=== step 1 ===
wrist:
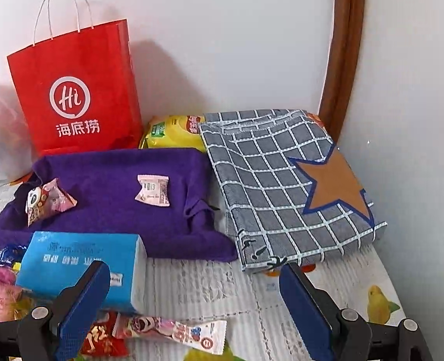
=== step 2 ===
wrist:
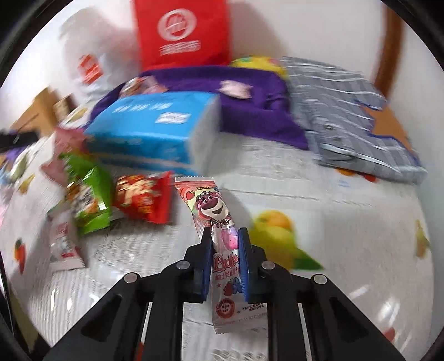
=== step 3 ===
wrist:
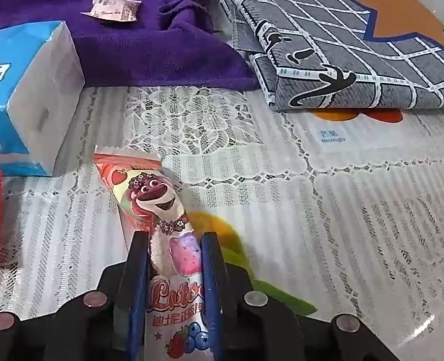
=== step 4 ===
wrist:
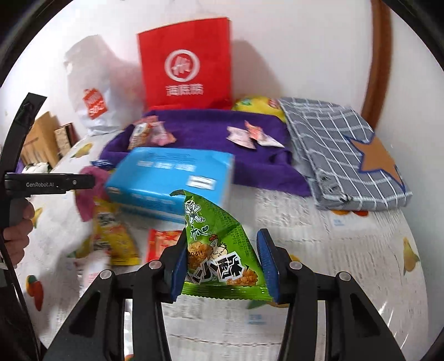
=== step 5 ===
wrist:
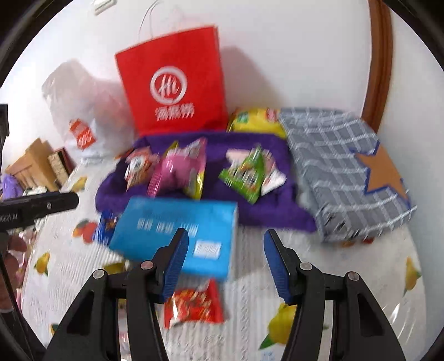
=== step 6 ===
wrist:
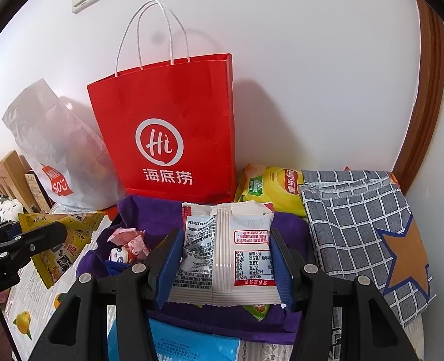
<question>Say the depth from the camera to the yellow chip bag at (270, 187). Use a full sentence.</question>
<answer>Looking through the camera, the yellow chip bag at (270, 187) is about 34.8 cm away.</answer>
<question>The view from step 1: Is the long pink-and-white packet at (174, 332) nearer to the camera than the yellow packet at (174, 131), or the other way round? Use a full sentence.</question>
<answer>The yellow packet at (174, 131) and the long pink-and-white packet at (174, 332) differ in depth, and the closer of them is the long pink-and-white packet.</answer>
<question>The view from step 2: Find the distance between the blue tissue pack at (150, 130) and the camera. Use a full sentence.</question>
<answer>The picture puts the blue tissue pack at (150, 130) at a depth of 13.4 cm.</answer>
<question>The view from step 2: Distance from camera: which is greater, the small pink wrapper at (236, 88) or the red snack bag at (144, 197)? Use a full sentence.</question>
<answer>Comparing the red snack bag at (144, 197) and the small pink wrapper at (236, 88), the more distant object is the small pink wrapper.</answer>
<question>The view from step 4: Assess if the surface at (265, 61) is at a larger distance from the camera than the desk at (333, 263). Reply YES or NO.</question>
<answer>YES</answer>
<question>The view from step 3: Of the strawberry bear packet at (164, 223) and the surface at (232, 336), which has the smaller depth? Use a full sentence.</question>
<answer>When the strawberry bear packet at (164, 223) and the surface at (232, 336) are compared by distance to the camera, the closer is the surface at (232, 336).</answer>
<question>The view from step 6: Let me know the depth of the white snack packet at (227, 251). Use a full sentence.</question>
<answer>From where the picture was taken, the white snack packet at (227, 251) is about 10.0 cm away.</answer>
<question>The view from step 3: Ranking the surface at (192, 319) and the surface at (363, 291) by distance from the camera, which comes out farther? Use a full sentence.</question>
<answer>Comparing how far the surface at (192, 319) and the surface at (363, 291) are from the camera, the farther is the surface at (363, 291).</answer>
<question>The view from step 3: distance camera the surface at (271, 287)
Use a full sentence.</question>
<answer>Seen from the camera, the surface at (271, 287) lies at a depth of 11.9 cm.</answer>
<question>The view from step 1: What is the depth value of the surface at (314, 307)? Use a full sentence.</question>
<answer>The range from the camera to the surface at (314, 307) is 7.5 cm.</answer>
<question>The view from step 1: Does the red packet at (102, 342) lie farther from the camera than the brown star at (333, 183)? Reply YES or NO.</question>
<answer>NO</answer>
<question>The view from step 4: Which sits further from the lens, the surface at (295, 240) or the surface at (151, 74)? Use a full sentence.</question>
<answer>As for the surface at (151, 74) and the surface at (295, 240), the farther away is the surface at (151, 74).</answer>
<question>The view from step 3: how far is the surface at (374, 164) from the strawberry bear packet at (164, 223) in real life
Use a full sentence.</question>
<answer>The segment joining the strawberry bear packet at (164, 223) and the surface at (374, 164) has a length of 12.8 cm.</answer>
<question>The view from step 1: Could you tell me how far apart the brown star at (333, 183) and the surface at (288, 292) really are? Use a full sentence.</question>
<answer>Measured point to point, the brown star at (333, 183) and the surface at (288, 292) are 34.3 cm apart.</answer>
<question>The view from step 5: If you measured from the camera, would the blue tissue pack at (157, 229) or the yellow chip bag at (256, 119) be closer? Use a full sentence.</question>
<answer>The blue tissue pack at (157, 229) and the yellow chip bag at (256, 119) differ in depth, and the closer of them is the blue tissue pack.</answer>
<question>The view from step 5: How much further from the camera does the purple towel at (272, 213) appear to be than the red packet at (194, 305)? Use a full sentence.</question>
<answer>Seen from the camera, the purple towel at (272, 213) lies further off than the red packet at (194, 305) by about 6.2 cm.</answer>
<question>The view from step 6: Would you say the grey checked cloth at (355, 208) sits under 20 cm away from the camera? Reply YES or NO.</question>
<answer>NO</answer>
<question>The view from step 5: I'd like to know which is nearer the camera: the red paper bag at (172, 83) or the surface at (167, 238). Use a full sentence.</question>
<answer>When the red paper bag at (172, 83) and the surface at (167, 238) are compared by distance to the camera, the closer is the surface at (167, 238).</answer>
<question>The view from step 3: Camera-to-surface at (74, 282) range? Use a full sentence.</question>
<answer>The camera is separated from the surface at (74, 282) by 11.2 cm.</answer>
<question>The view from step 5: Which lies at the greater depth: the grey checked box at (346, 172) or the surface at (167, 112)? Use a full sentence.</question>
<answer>Between the grey checked box at (346, 172) and the surface at (167, 112), the object deeper in the scene is the surface at (167, 112).</answer>
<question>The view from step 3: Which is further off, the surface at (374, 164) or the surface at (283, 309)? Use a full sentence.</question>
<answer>Of the two, the surface at (374, 164) and the surface at (283, 309), the farther is the surface at (374, 164).</answer>
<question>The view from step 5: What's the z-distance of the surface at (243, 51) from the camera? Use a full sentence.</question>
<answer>Looking through the camera, the surface at (243, 51) is about 33.2 cm away.</answer>
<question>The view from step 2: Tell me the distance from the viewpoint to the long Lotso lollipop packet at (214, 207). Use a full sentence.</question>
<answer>Along the camera's viewing axis, the long Lotso lollipop packet at (214, 207) is 12.2 cm out.</answer>
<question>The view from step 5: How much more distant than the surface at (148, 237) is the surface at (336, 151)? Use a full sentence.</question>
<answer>Subtracting the depth of the surface at (148, 237) from that of the surface at (336, 151) gives 13.3 cm.</answer>
